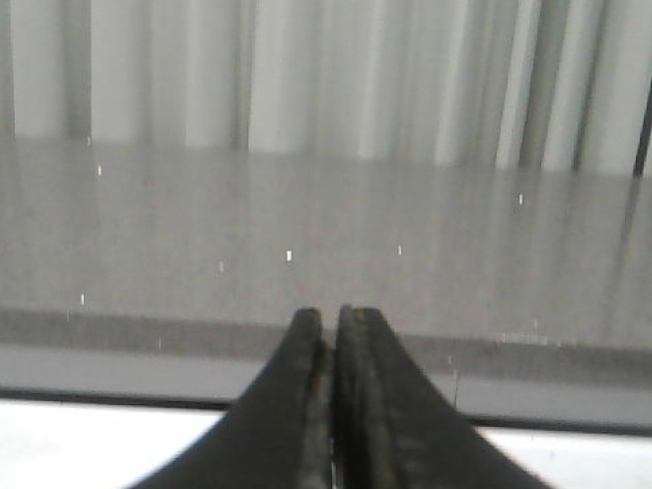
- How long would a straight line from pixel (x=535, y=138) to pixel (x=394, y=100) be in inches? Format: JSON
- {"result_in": 10}
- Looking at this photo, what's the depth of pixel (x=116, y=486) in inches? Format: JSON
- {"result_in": 21}
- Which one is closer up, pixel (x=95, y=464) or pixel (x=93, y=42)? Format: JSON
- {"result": "pixel (x=95, y=464)"}
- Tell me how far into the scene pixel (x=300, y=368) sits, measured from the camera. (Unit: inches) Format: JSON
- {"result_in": 4}
